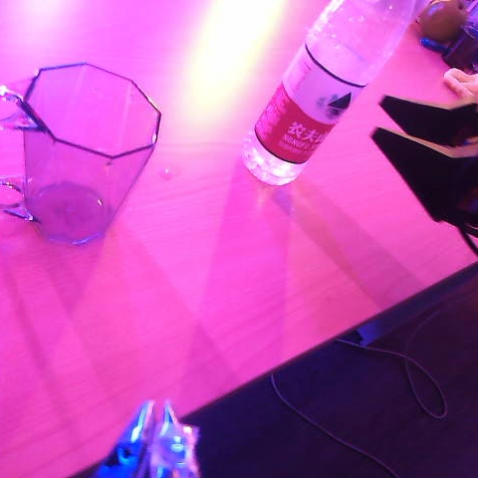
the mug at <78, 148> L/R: left
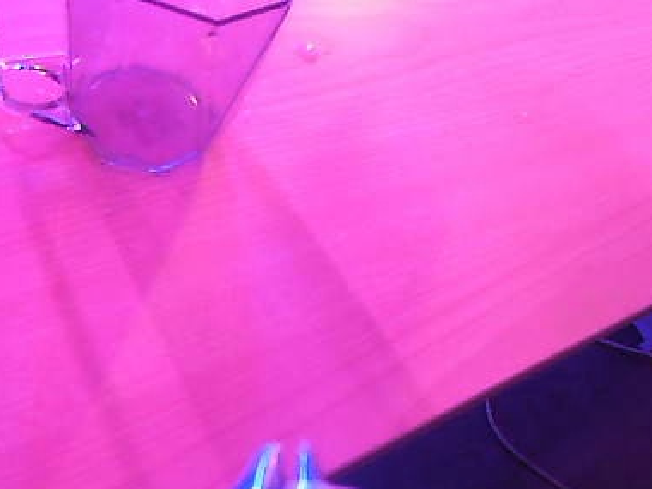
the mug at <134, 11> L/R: left
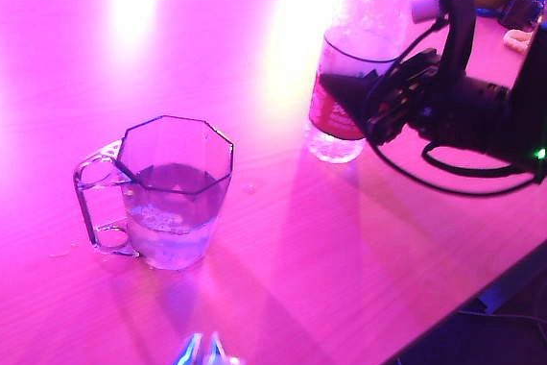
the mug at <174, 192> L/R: left
